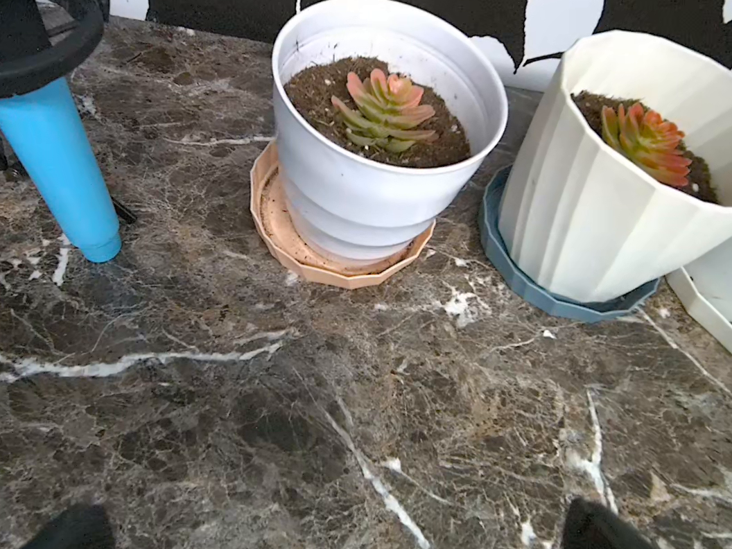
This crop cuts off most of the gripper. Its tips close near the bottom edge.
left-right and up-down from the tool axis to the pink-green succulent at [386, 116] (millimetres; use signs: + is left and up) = [-29, 36]
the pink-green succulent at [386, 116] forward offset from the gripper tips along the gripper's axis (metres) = 0.206
